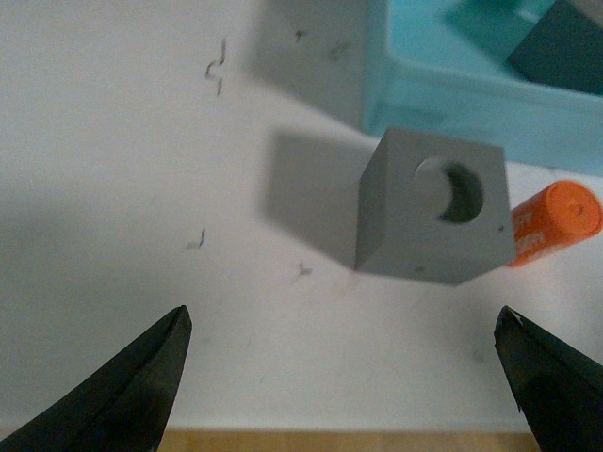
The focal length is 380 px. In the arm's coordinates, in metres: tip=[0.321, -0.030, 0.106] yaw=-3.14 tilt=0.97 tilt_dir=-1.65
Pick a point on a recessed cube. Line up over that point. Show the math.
Recessed cube: at (433, 206)
Where the gripper would land: (275, 373)
Error right in the image ≈ 0.101 m
Error up in the image ≈ 0.108 m
Image right, in the arm's axes = (cos(yaw), sin(yaw)) = (cos(-3.14), sin(-3.14)) = (-1.000, -0.002)
Image up, in the arm's axes = (-sin(yaw), cos(yaw)) = (0.002, -1.000)
Move = error right · image right + error up · image up = 0.101 · (-1.000, -0.002) + 0.108 · (0.002, -1.000) = (-0.101, -0.108) m
Target = tip + move = (0.321, -0.030) + (-0.101, -0.108) = (0.220, -0.138) m
Length of the move = √((-0.101)² + (-0.108)²) = 0.148 m
Lined up before moving (within 0.02 m)? 0.148 ≥ 0.02, so no
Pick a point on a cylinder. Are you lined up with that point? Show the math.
Cylinder: at (553, 222)
Where the gripper would land: (275, 373)
Error right in the image ≈ 0.186 m
Error up in the image ≈ 0.098 m
Image right, in the arm's axes = (cos(yaw), sin(yaw)) = (cos(-3.14), sin(-3.14)) = (-1.000, -0.002)
Image up, in the arm's axes = (-sin(yaw), cos(yaw)) = (0.002, -1.000)
Move = error right · image right + error up · image up = 0.186 · (-1.000, -0.002) + 0.098 · (0.002, -1.000) = (-0.186, -0.098) m
Target = tip + move = (0.321, -0.030) + (-0.186, -0.098) = (0.135, -0.128) m
Length of the move = √((-0.186)² + (-0.098)²) = 0.210 m
Lined up (within 0.02 m)? 0.210 ≥ 0.02, so no
